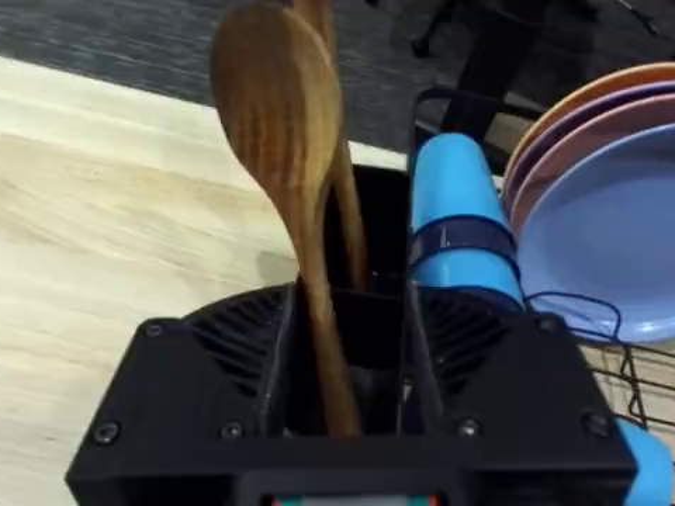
(1) Say the depth of the floor at pixel 100,41.
Solution: 6.0 feet
(2) Find the distance between the blue cylinder at pixel 460,224 and the camera.
Solution: 1.1 feet
(3) What is the range offset of the point at 636,52 behind the chair at pixel 487,34?
Solution: 3.2 feet
(4) What distance separates the point at 353,65 from the camera?
Solution: 6.6 feet
(5) Next: the point at 163,114 or the point at 575,149, which is closer to the camera?
Solution: The point at 575,149
(6) Tell me: the point at 125,68 or the point at 509,42, which is nearer the camera?
Solution: The point at 509,42
(7) What's the as-the-crow-flies distance from the chair at pixel 487,34 to the floor at pixel 100,41?
Solution: 4.4 feet
(8) Estimate the distance that separates the blue cylinder at pixel 460,224 and the point at 353,65.
Solution: 6.0 feet
